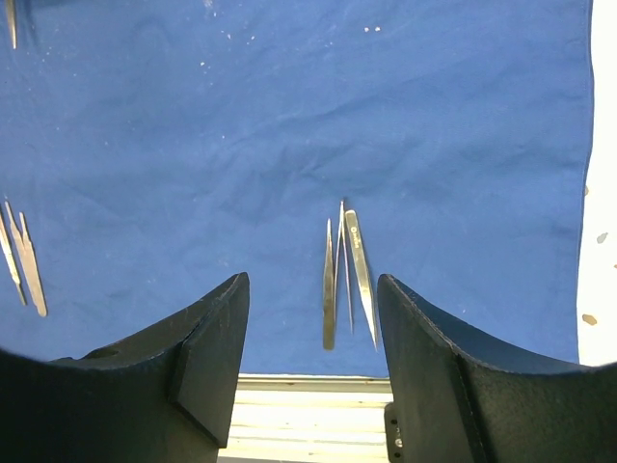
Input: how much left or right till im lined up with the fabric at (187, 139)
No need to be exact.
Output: 117 millimetres to the left
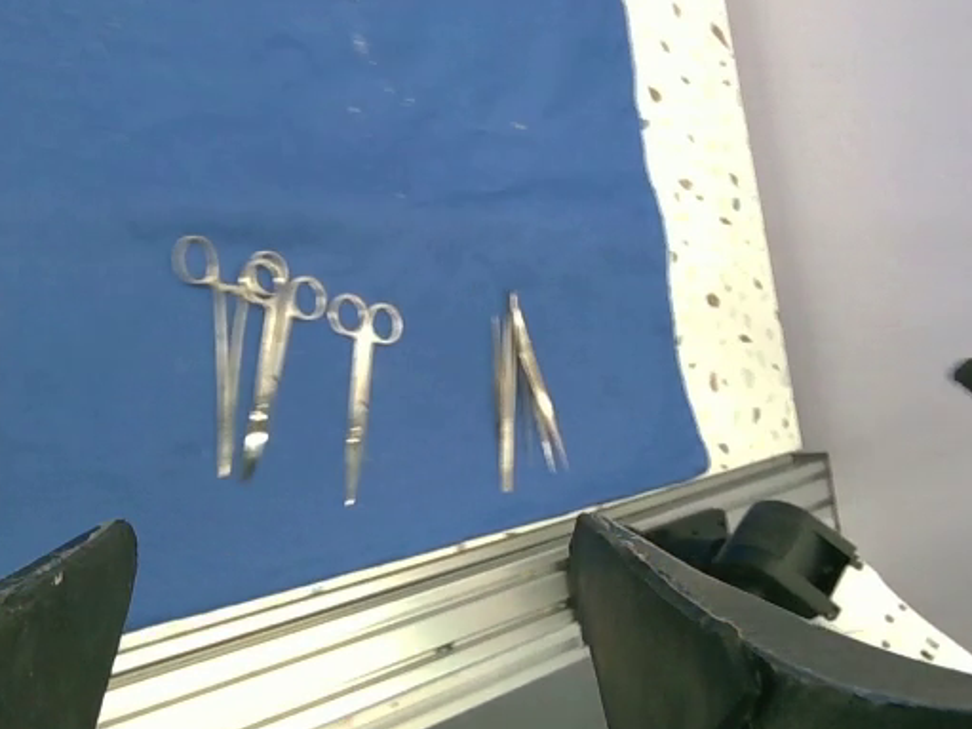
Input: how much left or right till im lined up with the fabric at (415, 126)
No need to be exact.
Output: 25 millimetres to the right
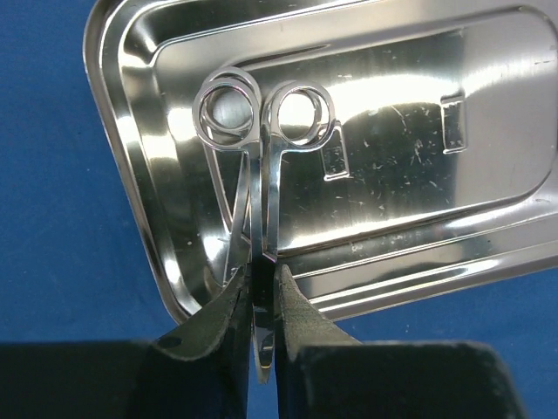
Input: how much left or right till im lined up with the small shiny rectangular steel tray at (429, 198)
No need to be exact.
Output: 80 millimetres to the right
